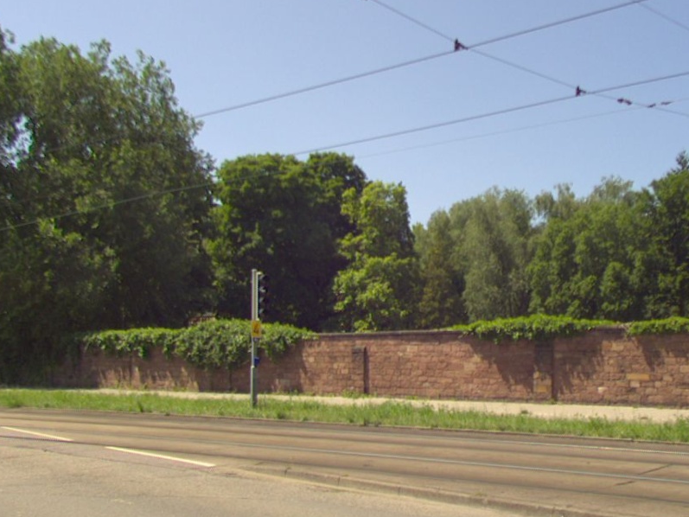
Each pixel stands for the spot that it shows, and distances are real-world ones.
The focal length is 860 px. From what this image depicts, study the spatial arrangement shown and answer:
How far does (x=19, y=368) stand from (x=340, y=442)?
32.6 meters

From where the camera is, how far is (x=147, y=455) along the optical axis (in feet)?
44.2

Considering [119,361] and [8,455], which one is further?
[119,361]

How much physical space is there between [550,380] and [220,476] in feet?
43.1

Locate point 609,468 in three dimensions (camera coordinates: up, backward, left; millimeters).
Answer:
(-2738, -11257, -3569)

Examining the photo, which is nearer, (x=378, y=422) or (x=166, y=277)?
(x=378, y=422)

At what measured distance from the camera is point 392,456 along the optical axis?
42.2 ft

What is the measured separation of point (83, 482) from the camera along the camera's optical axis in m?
10.6

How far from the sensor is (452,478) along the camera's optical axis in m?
10.2

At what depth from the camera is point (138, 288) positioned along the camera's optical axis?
140 ft

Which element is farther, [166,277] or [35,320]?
[166,277]

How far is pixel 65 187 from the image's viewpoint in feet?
140

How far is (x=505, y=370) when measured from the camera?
920 inches

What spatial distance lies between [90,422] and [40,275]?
21116mm

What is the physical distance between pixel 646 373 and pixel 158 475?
13463 mm

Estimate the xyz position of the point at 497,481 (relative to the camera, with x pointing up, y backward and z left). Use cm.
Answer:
(-258, -1003, -182)

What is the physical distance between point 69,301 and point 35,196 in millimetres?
5192

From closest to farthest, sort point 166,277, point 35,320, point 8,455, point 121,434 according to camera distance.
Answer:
point 8,455 < point 121,434 < point 35,320 < point 166,277

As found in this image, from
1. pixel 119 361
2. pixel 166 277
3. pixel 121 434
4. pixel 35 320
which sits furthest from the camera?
pixel 166 277

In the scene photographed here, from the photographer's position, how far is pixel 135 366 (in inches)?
1439

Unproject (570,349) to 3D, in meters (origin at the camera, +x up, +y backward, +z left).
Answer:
(-2.28, -21.92, -5.86)

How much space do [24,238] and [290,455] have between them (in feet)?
107

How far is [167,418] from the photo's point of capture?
852 inches
